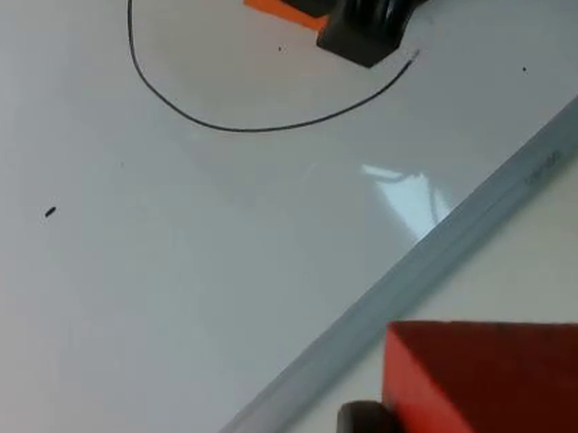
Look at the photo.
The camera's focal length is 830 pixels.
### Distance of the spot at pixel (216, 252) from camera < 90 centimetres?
Yes.

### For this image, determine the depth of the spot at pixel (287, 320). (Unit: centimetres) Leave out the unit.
37.5

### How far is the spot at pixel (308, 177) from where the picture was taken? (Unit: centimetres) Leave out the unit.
38.6

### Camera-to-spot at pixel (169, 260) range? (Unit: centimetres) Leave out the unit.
37.4

